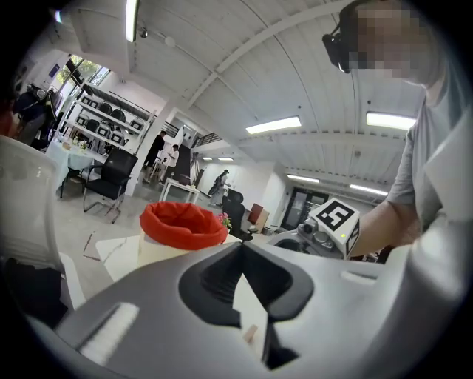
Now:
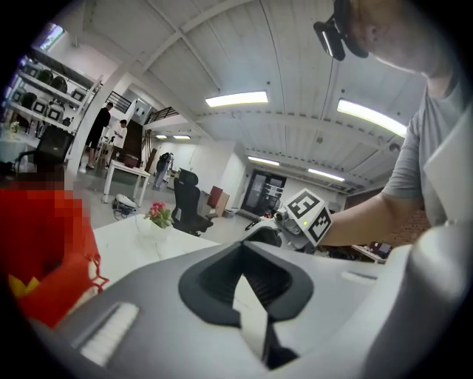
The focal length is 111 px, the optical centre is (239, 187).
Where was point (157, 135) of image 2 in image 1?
[204, 157]
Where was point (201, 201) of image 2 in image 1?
[244, 217]
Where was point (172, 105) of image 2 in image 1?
[215, 131]
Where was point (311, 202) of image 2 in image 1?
moved
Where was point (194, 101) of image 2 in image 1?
[235, 129]
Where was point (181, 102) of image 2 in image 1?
[224, 130]
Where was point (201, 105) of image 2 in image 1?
[242, 132]
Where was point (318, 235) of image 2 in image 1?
moved
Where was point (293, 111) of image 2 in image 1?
[326, 129]
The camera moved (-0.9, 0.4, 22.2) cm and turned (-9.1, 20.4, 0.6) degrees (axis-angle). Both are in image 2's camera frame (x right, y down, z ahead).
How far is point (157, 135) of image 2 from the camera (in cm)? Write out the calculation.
Match in image 1: (204, 157)
Lens distortion: too large to triangulate
Depth by eye ≈ 433.7 cm
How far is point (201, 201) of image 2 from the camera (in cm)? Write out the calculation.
Match in image 1: (244, 217)
Lens distortion: small
With the camera's turn undone = (244, 217) rotated by (9.1, -20.4, -0.6) degrees = (204, 200)
Disparity in x = 204 - 201 = 3 px, too small to triangulate
Depth by eye ≈ 348.2 cm
